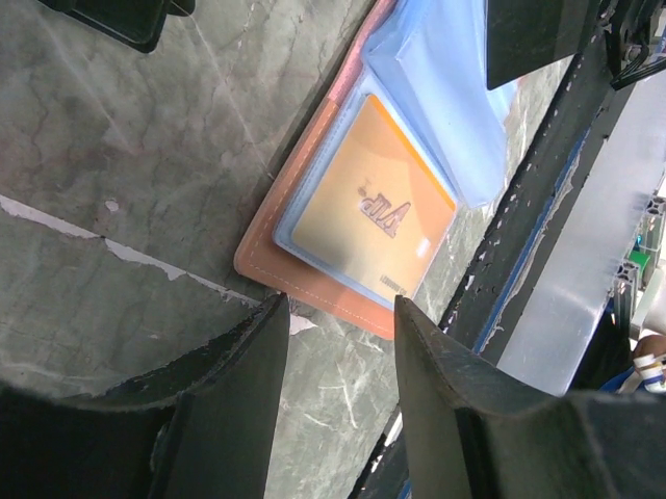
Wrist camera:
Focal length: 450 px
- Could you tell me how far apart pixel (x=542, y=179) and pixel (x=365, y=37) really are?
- 21 centimetres
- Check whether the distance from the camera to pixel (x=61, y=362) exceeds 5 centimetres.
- yep
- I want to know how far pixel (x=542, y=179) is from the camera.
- 30 centimetres
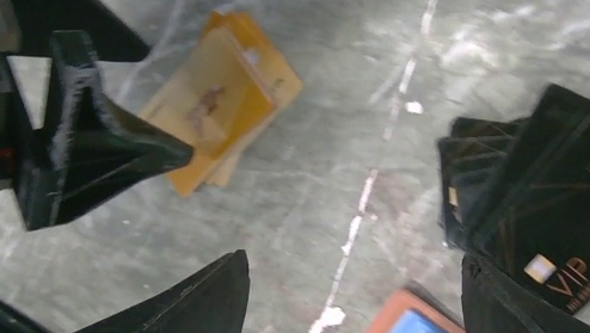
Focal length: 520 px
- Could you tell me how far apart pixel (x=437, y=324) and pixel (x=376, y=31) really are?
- 15 centimetres
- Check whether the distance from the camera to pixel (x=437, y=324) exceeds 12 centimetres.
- yep
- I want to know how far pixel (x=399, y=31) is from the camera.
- 25 centimetres
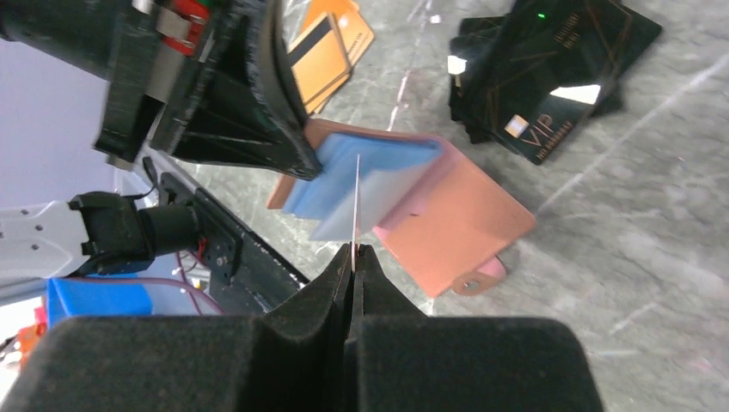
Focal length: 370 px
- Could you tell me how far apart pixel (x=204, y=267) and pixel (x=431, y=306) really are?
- 35 centimetres
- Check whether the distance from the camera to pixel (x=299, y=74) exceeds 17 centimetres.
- yep
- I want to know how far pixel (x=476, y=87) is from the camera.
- 24 centimetres
